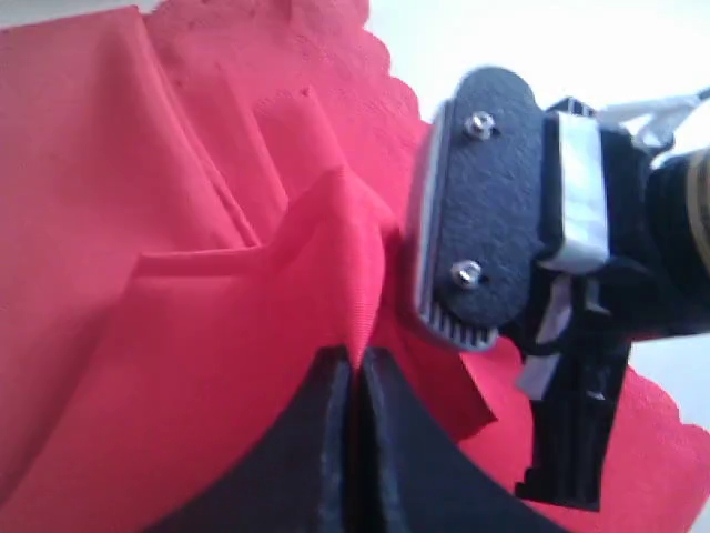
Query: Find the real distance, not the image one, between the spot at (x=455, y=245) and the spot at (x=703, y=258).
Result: ~6.0 centimetres
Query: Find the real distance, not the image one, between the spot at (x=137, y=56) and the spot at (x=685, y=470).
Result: ~34.5 centimetres
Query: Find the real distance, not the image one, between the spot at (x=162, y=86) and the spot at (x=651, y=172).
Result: ~23.3 centimetres
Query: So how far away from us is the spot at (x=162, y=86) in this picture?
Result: ~28.4 centimetres
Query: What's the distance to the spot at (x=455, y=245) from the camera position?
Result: ~13.4 centimetres
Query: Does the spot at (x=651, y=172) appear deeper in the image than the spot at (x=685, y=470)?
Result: no
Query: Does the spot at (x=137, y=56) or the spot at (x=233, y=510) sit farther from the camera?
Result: the spot at (x=137, y=56)
